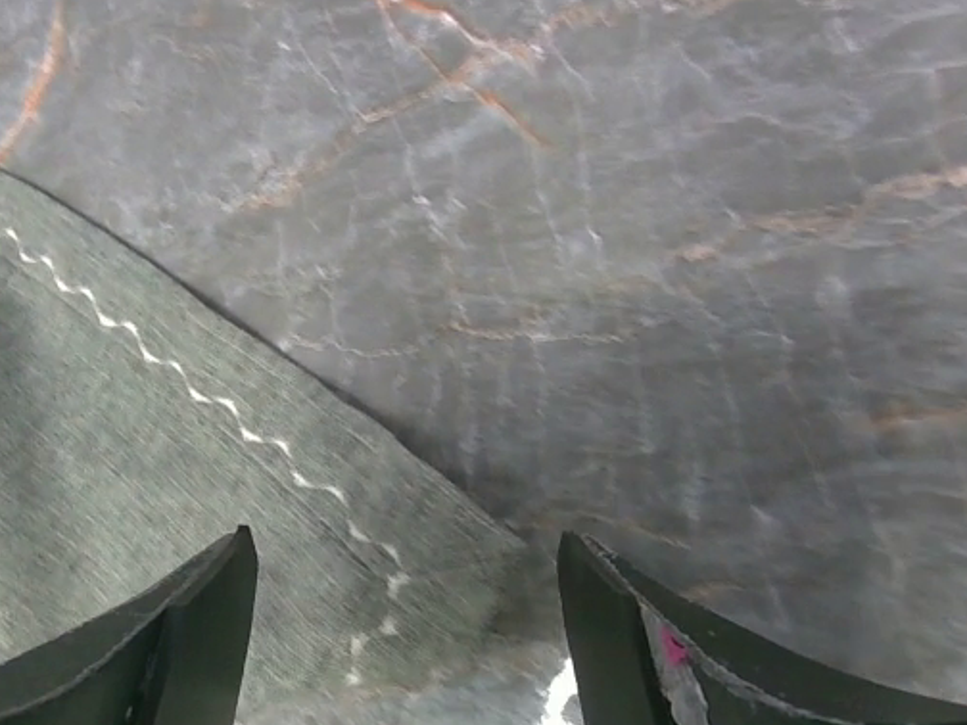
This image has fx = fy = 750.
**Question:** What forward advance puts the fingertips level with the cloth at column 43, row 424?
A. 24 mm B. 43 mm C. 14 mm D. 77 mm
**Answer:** D

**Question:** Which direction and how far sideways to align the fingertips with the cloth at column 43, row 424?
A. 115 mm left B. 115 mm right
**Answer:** A

